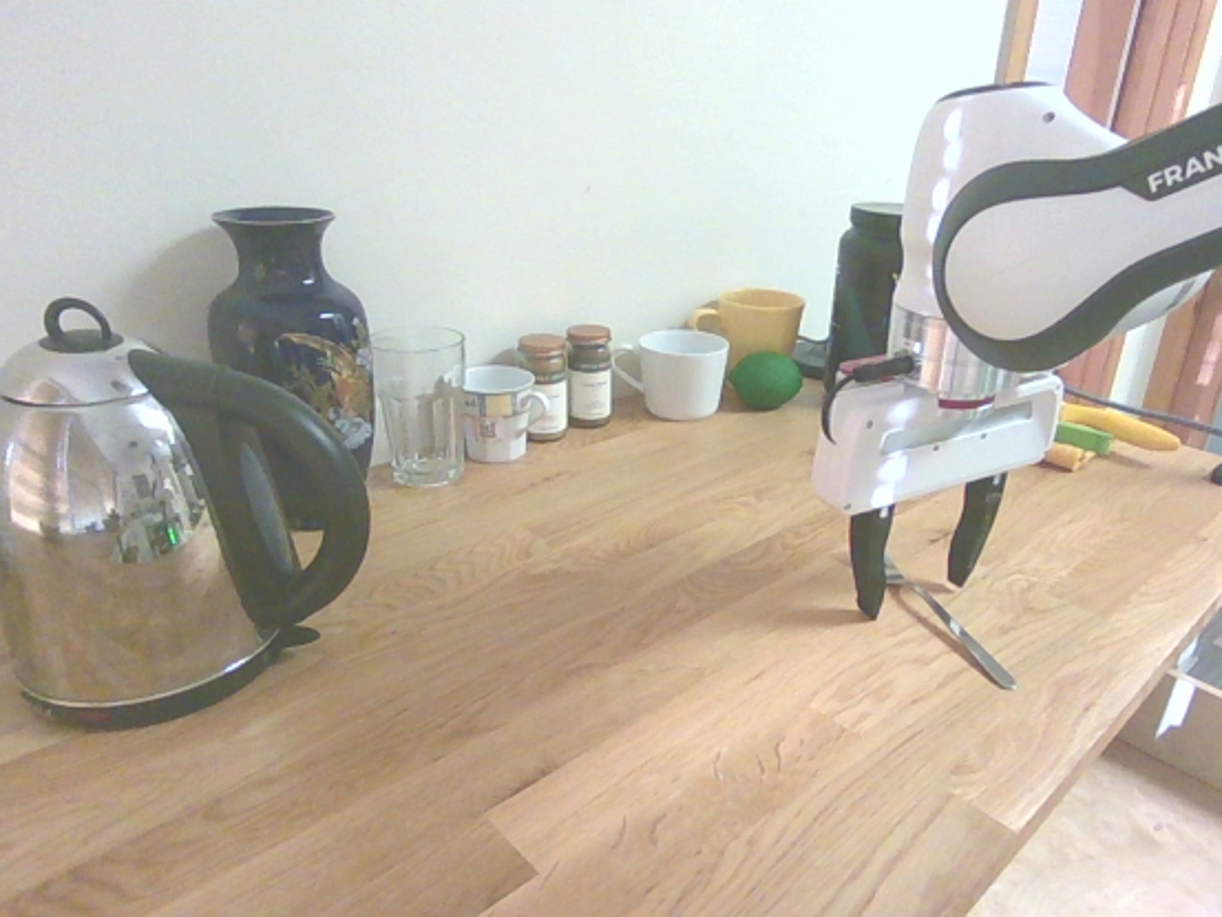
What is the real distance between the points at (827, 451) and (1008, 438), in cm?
14.9
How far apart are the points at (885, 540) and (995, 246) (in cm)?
24.9
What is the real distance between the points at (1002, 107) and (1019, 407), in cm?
21.1
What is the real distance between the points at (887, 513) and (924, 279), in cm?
15.7
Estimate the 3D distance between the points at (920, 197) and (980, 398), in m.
0.134
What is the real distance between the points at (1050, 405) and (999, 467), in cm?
5.6
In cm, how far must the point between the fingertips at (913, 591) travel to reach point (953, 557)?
4.4
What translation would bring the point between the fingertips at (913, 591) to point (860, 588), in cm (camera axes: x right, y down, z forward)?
-4.5, -0.5, -2.3
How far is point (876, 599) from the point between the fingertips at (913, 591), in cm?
5.1
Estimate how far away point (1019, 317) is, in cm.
40.1
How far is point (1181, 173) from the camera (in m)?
0.349
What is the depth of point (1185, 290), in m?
0.448
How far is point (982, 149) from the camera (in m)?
0.483
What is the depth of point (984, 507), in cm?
63.6
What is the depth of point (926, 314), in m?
0.534
